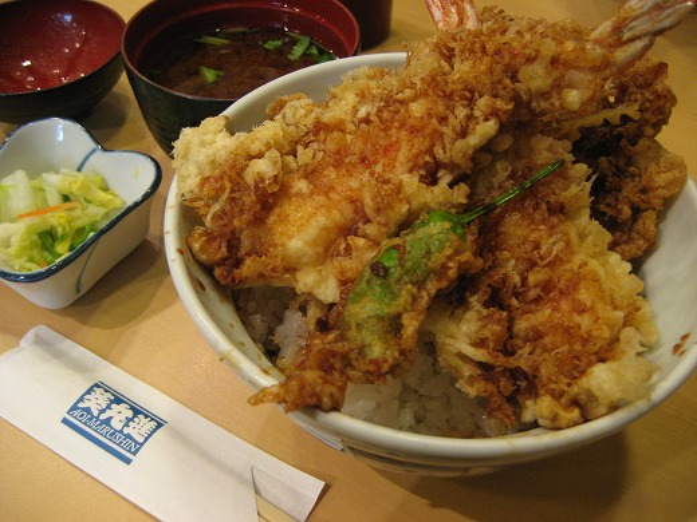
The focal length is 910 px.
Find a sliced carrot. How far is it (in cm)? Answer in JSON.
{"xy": [48, 209], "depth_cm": 40.9}
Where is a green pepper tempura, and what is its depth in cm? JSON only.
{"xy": [412, 281], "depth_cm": 27.3}
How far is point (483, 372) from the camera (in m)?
0.283
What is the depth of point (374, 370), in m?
0.259
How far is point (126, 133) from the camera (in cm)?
47.7
